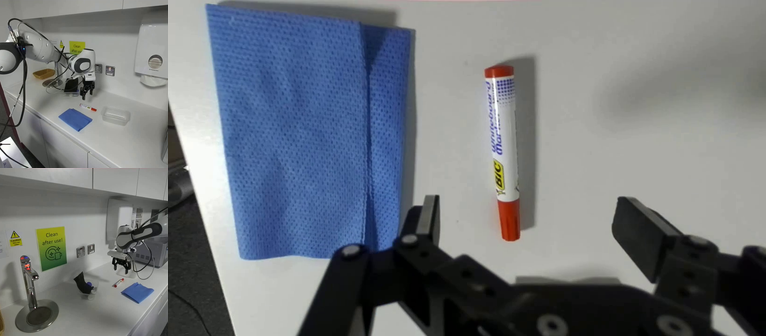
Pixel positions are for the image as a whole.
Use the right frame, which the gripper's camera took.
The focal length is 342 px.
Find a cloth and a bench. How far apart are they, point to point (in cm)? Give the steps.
Cloth: at (303, 140), depth ≈ 24.7 cm
Bench: at (588, 154), depth ≈ 26.4 cm
Offset across the image ≈ 21.2 cm
Depth offset = 26.4 − 24.7 = 1.7 cm
Total distance = √(offset across the image² + depth offset²) = √(21.2² + 1.7²) = 21.3 cm
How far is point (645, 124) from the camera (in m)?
0.26
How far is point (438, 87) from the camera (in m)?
0.24
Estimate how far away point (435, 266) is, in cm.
10.0
